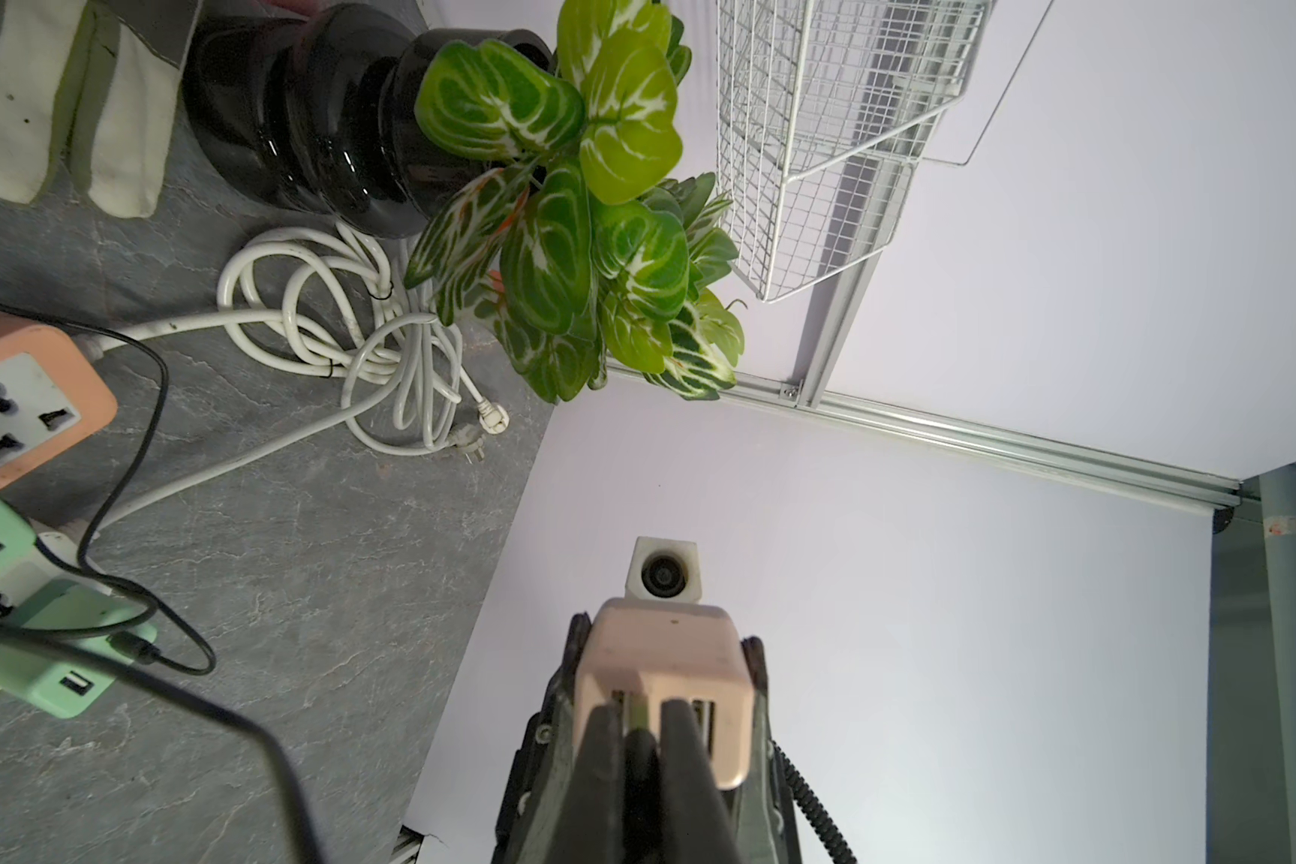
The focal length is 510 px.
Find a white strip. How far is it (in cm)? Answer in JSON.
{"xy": [136, 120], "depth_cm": 23.5}
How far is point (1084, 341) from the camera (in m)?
0.53
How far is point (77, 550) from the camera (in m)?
0.23
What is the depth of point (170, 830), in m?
0.34
